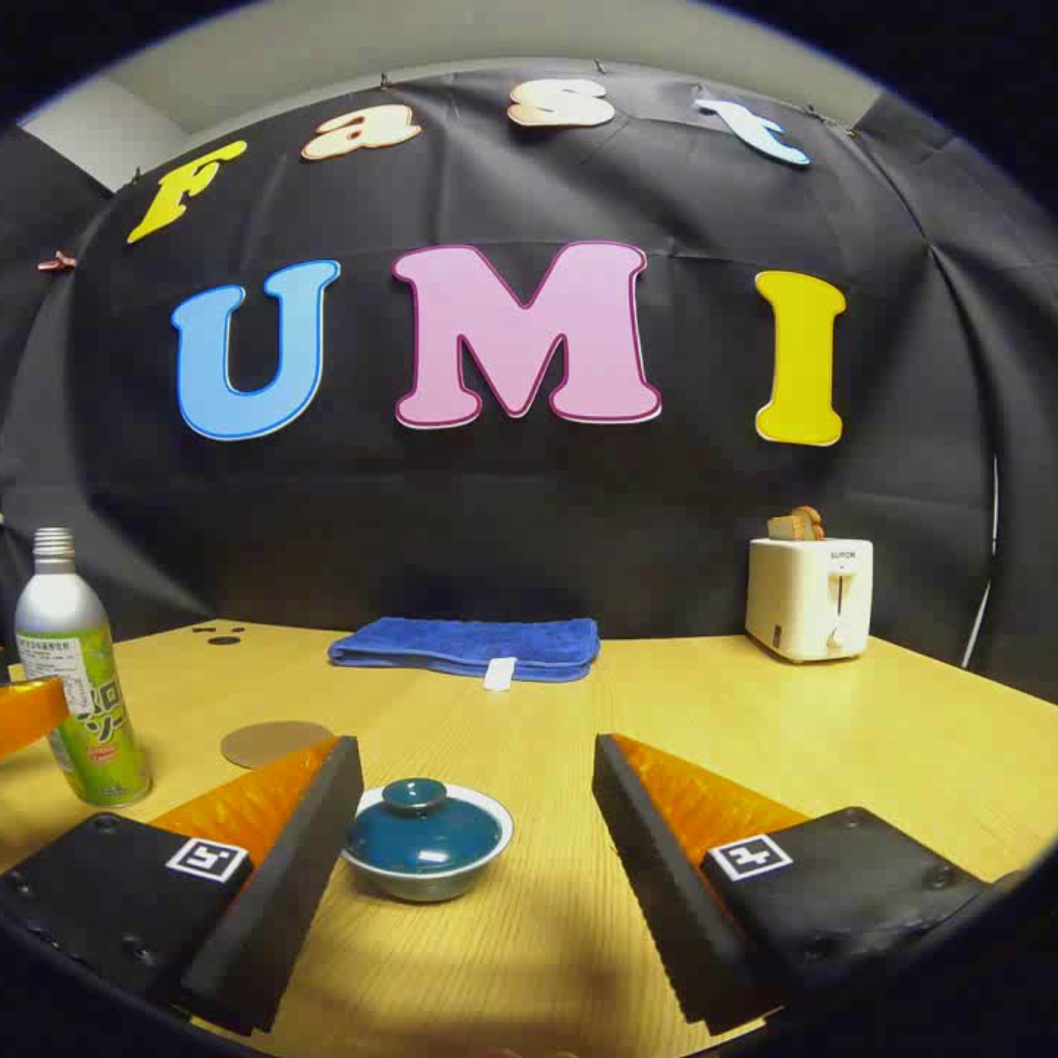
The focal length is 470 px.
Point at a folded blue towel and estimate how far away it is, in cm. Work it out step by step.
Position in the image: (466, 648)
Opposite edges: (329, 648), (598, 650)
Apparent size = sqrt((598 - 329)^2 + (650 - 648)^2) = 269 px
Real size ≈ 36.6 cm
Depth = focal length * real size / apparent size = 470 * 36.6 / 269 = 63.9 cm
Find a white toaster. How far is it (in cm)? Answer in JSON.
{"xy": [810, 594], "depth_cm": 46.4}
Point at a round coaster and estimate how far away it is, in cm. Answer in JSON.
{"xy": [276, 742], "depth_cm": 34.1}
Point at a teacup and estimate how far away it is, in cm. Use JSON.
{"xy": [429, 841], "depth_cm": 14.1}
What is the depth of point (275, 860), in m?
0.069
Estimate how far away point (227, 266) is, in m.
0.612
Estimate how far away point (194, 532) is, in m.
0.747
